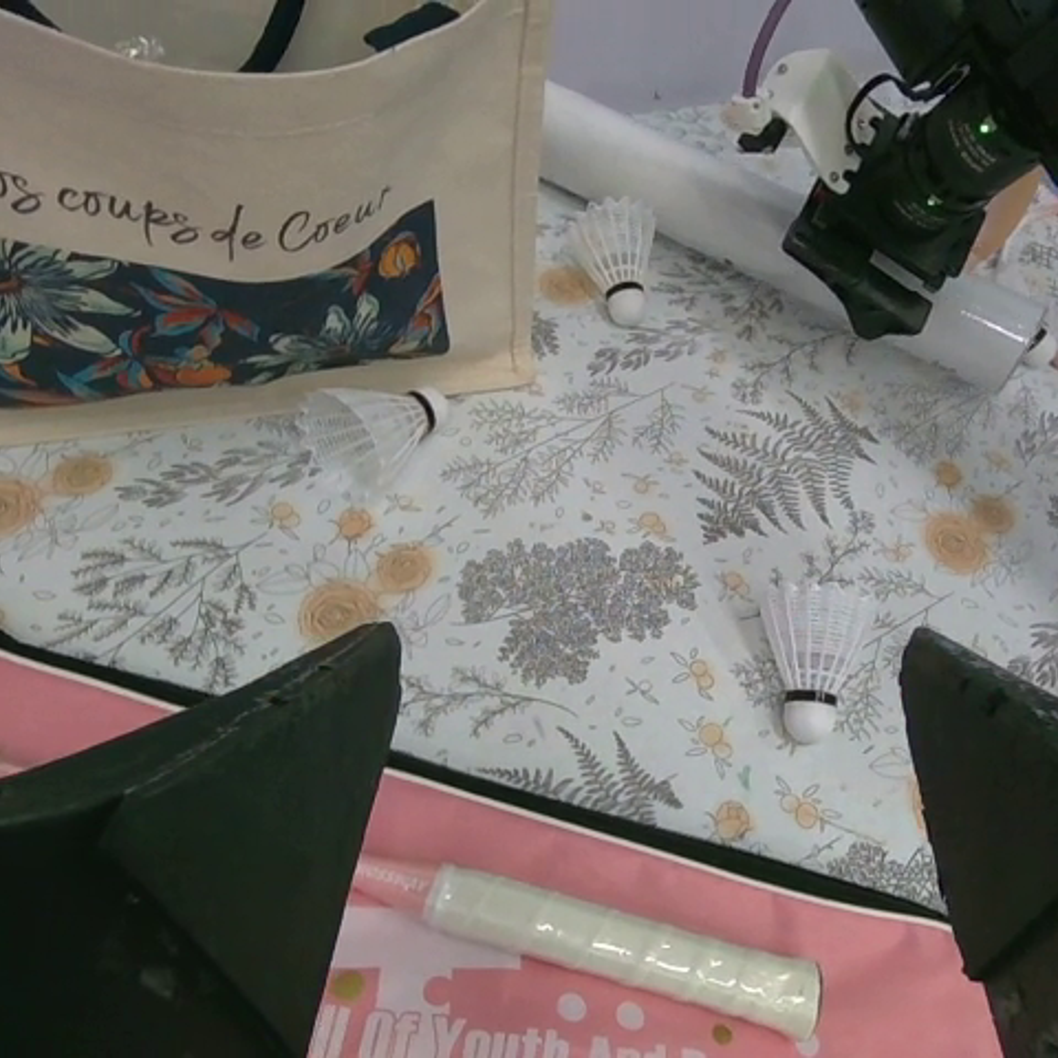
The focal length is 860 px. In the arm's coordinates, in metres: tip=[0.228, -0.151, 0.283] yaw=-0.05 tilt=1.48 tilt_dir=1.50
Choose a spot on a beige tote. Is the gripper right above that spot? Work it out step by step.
Beige tote: pixel (190, 241)
Going straight down, the gripper lands at: (537, 924)
Gap right in the image ≈ -0.169 m
Gap up in the image ≈ 0.224 m
Image right, in the arm's axes = (cos(yaw), sin(yaw)) = (cos(-0.05), sin(-0.05)) = (0.999, -0.050)
Image up, in the arm's axes = (-sin(yaw), cos(yaw)) = (0.050, 0.999)
Move = gap right × image right + gap up × image up = -0.169 × (0.999, -0.050) + 0.224 × (0.050, 0.999) = (-0.158, 0.232) m
Target = tip + move = (0.228, -0.151) + (-0.158, 0.232) = (0.070, 0.081) m
Distance to move = √((-0.158)² + 0.232²) = 0.281 m
Lined up (within 0.02 m)? 0.281 ≥ 0.02, so no
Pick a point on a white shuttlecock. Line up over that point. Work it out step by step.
White shuttlecock: pixel (816, 622)
Going straight down, the gripper lands at: (537, 924)
Gap right in the image ≈ 0.126 m
Gap up in the image ≈ 0.144 m
Image right, in the arm's axes = (cos(yaw), sin(yaw)) = (cos(-0.05), sin(-0.05)) = (0.999, -0.050)
Image up, in the arm's axes = (-sin(yaw), cos(yaw)) = (0.050, 0.999)
Move = gap right × image right + gap up × image up = 0.126 × (0.999, -0.050) + 0.144 × (0.050, 0.999) = (0.133, 0.138) m
Target = tip + move = (0.228, -0.151) + (0.133, 0.138) = (0.361, -0.013) m
Distance to move = √(0.133² + 0.138²) = 0.192 m
Lined up before moving (within 0.02 m)? 0.192 ≥ 0.02, so no
